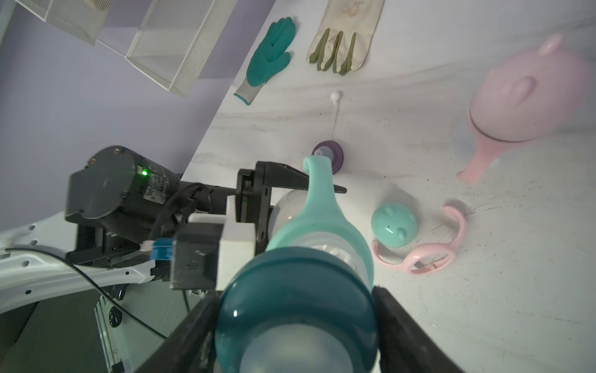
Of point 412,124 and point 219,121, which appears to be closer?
point 412,124

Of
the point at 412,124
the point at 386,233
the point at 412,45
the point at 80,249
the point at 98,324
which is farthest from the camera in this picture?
the point at 98,324

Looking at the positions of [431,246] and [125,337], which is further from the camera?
[125,337]

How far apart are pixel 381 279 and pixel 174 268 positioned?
1.077 ft

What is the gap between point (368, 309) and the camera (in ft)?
0.26

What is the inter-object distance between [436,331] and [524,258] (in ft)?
0.48

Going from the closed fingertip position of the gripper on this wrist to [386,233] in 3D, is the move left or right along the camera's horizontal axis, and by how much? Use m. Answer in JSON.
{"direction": "right", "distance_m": 0.137}

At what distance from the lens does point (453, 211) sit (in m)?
0.30

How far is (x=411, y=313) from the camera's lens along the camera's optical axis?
0.32 meters

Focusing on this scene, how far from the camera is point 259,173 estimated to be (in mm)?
191

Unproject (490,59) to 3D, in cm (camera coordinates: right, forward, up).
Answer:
(30.8, 32.6, 17.9)

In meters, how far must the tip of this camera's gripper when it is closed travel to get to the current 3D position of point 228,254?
0.05

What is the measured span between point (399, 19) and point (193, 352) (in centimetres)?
54.4

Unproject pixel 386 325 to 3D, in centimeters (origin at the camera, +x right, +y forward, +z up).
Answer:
(3.6, 8.2, -5.2)

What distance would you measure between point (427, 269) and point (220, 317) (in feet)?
1.11

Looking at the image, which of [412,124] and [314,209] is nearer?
[314,209]

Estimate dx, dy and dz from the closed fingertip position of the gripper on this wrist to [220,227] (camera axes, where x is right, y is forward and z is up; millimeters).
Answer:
(-49, 42, 23)

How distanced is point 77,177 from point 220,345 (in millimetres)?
170

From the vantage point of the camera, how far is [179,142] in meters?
0.65

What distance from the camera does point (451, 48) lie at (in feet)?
1.17

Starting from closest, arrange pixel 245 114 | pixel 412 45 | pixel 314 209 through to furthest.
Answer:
1. pixel 314 209
2. pixel 412 45
3. pixel 245 114

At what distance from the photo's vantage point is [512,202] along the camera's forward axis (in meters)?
0.29

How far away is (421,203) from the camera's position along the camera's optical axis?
33.7 centimetres

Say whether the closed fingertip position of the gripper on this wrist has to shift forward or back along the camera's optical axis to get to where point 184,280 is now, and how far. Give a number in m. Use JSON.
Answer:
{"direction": "forward", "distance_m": 0.023}

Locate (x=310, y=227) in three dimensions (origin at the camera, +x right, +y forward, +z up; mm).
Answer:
(9, 120, -24)

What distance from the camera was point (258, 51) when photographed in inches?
22.35

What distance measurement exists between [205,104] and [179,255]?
0.62 m
